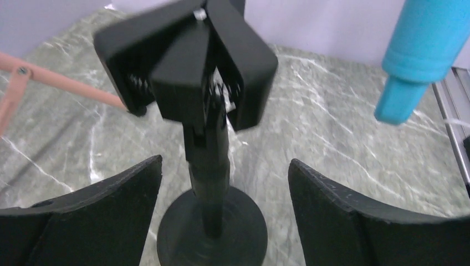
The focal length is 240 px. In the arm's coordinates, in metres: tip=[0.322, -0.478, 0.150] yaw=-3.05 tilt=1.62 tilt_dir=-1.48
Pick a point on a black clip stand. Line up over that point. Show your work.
Black clip stand: at (162, 49)
Spot straight below the gripper: (224, 229)
Gap right in the picture ≈ -0.018 m
Gap up in the picture ≈ -0.020 m, ignoring height (the point only appears above the landing spot because of the viewpoint)
Picture right, in the arm's axes = (cos(yaw), sin(yaw)) = (cos(-3.05), sin(-3.05)) = (-0.996, -0.091)
Picture up, in the arm's axes = (-sin(yaw), cos(yaw)) = (0.091, -0.996)
Move = gap right × picture right + gap up × picture up = -0.018 × (-0.996, -0.091) + (-0.020) × (0.091, -0.996) = (0.016, 0.022) m
New position = tip + move = (0.322, -0.478) + (0.016, 0.022) = (0.338, -0.456) m
Distance to move = √(0.016² + 0.022²) = 0.027 m
Lined up before the move (within 0.02 m)? 0.027 ≥ 0.02, so no
